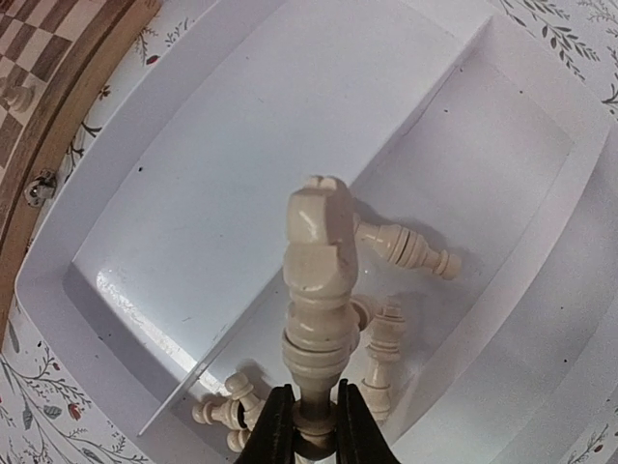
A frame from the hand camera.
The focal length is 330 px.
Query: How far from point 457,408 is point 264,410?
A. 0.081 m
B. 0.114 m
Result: B
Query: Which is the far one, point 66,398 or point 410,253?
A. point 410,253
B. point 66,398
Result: B
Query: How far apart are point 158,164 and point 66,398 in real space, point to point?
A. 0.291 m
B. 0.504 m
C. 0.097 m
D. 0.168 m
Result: D
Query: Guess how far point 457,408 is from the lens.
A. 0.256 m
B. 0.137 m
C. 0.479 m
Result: B
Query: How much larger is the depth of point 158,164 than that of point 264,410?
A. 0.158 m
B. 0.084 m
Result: B
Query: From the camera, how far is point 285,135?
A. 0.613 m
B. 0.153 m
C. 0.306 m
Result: B
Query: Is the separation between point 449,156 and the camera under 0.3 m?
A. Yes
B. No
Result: A
